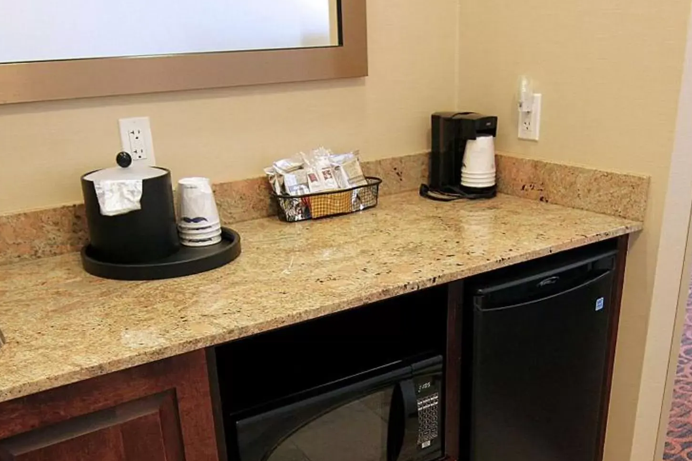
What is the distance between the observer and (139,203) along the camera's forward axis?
155 cm

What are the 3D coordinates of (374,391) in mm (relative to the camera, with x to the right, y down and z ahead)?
(60, 345, 1484)

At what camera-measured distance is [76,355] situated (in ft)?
3.84

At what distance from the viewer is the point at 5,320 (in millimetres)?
1341

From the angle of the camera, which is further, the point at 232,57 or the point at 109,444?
the point at 232,57

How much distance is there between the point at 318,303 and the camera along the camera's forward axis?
135cm

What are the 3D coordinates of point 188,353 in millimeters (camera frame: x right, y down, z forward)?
(-275, 218, 1230)

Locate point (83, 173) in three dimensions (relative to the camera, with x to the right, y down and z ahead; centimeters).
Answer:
(-64, -13, 177)

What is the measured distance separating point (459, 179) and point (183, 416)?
1.25 m

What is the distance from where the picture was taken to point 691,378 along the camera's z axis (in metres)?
2.91

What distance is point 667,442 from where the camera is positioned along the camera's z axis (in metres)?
2.47

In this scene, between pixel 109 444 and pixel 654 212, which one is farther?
pixel 654 212

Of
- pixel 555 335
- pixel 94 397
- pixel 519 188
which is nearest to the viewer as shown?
pixel 94 397

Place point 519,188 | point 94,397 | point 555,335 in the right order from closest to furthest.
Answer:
1. point 94,397
2. point 555,335
3. point 519,188

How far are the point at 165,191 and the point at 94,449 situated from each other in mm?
613

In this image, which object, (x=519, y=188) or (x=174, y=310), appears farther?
(x=519, y=188)

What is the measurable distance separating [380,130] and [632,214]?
78cm

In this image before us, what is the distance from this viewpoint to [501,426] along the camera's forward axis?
1.72 meters

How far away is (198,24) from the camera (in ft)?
6.13

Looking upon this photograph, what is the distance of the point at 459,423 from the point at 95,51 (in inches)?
48.4

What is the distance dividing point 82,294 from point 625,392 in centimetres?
144

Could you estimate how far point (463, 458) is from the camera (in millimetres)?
1699

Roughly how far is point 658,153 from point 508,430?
2.52 feet
